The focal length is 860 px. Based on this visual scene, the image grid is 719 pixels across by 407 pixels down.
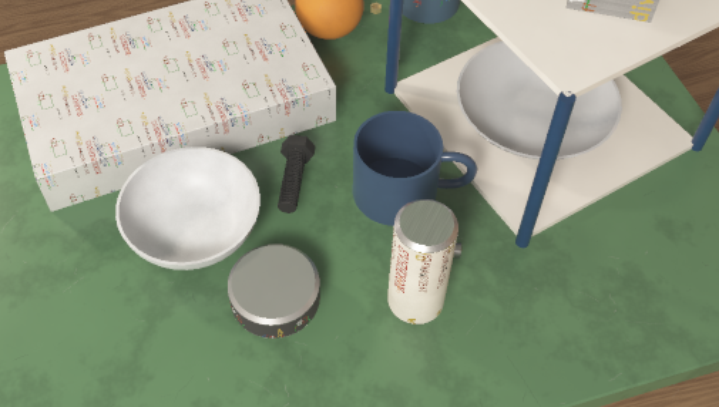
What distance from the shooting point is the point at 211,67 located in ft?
2.989

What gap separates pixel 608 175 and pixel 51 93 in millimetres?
590

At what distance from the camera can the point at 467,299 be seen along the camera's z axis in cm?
82.2

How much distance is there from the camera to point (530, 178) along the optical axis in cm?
89.6

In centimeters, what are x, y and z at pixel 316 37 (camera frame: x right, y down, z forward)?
(-5.1, -20.0, 102.0)

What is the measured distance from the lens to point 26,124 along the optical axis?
2.826 ft

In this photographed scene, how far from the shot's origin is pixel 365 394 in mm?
766

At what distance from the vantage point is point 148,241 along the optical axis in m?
0.839

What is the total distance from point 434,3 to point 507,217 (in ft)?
0.951

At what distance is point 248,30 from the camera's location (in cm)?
94.4

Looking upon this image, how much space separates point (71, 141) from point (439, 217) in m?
0.387

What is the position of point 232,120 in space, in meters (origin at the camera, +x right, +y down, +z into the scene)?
(-0.130, -0.086, 0.874)

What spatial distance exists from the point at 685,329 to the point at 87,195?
1.959ft

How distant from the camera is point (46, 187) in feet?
2.747
